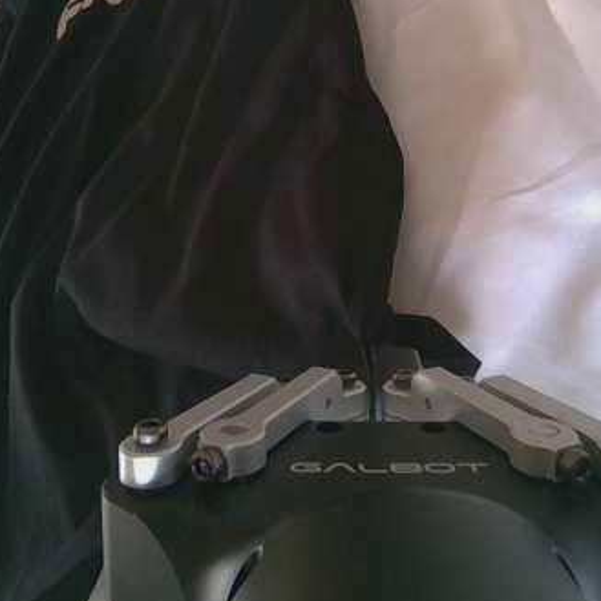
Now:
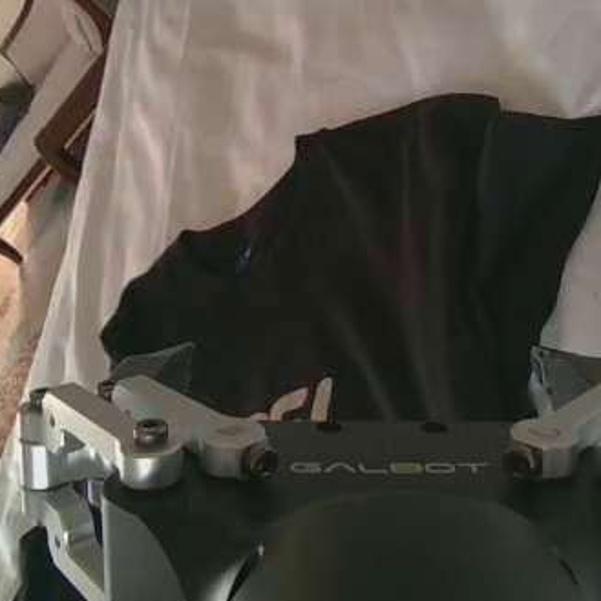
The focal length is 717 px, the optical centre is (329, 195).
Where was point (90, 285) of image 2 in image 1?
out of view
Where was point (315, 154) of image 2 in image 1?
out of view
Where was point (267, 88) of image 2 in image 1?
out of view
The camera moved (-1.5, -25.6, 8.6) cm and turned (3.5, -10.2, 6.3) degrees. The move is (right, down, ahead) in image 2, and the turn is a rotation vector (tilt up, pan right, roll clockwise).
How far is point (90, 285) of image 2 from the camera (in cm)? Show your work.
Same point in image 1: out of view, so can't triangulate
Depth ≈ 84.3 cm
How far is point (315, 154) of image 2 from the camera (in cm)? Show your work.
Same point in image 1: out of view, so can't triangulate
Depth ≈ 54.6 cm
